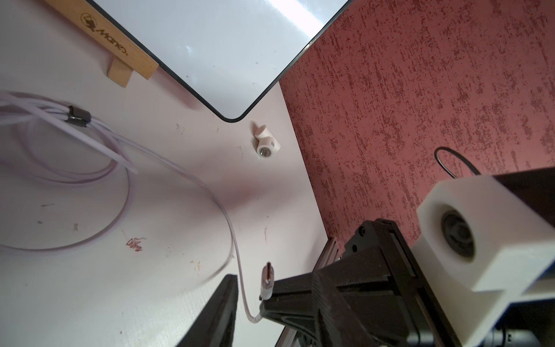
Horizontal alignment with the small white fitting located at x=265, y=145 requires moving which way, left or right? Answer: left
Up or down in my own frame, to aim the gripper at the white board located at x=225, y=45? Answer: up
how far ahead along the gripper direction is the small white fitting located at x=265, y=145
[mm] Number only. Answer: 354
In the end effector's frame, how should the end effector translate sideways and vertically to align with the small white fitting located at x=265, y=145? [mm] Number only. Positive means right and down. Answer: -21, 59
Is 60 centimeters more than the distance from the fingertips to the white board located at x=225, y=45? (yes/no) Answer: Yes.
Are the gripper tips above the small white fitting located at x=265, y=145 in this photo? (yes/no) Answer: No.
